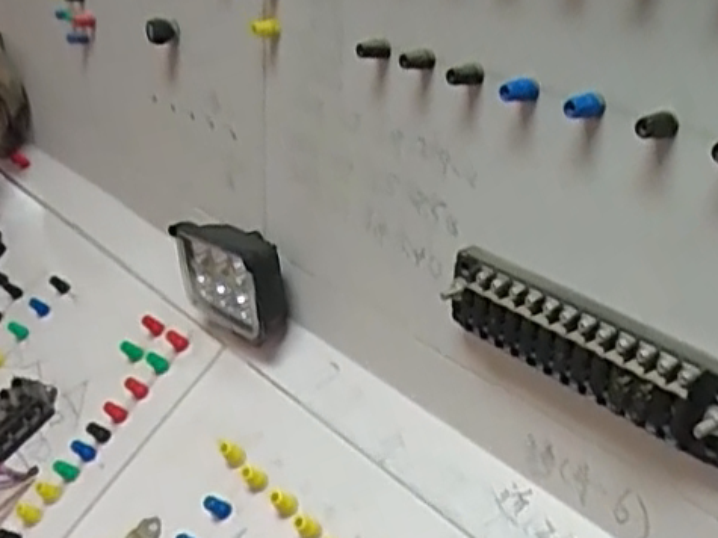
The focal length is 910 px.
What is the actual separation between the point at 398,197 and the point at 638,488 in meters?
0.239

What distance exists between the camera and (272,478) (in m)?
0.662

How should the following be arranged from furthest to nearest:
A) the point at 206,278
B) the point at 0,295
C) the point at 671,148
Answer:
1. the point at 0,295
2. the point at 206,278
3. the point at 671,148

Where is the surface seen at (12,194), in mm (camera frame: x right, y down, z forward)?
(-412, -89, 1097)

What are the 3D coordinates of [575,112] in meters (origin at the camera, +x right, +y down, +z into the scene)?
(0.108, -0.078, 0.451)

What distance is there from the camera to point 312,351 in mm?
704

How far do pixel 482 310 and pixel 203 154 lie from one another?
38.8 centimetres

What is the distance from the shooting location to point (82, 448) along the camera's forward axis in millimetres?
775

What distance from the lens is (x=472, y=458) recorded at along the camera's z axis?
0.586 m

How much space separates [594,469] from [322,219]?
11.17 inches

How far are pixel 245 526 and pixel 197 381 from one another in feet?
0.488

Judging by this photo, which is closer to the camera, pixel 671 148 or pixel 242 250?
pixel 671 148

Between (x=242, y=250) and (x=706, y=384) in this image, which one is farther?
(x=242, y=250)

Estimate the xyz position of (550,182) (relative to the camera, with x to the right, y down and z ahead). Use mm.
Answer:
(104, -47, 488)

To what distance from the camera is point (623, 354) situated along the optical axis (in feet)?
1.502

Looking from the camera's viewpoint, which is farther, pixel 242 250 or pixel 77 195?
pixel 77 195

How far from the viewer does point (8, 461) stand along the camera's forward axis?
822mm

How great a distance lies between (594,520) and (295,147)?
355 mm

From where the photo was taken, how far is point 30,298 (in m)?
0.940

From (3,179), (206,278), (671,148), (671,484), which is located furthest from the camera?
(3,179)

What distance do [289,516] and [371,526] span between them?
0.066 m

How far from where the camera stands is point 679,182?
42.7 centimetres

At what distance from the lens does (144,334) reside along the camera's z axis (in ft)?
2.676
